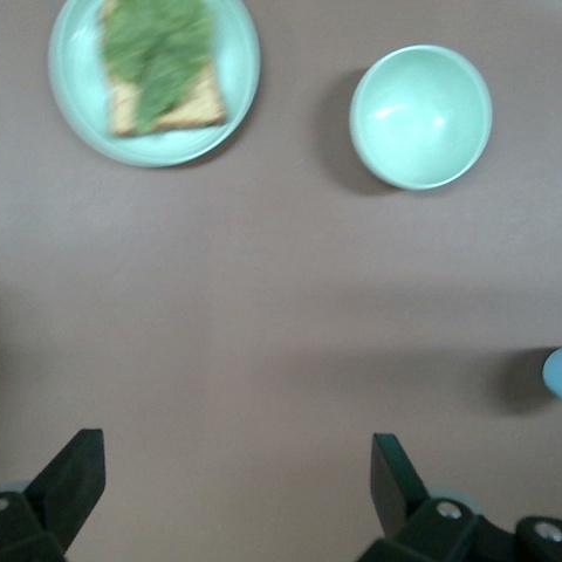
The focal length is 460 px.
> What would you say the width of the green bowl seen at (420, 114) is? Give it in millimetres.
Best guess: 139mm.
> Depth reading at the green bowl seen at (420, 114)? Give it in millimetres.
About 477mm from the camera.
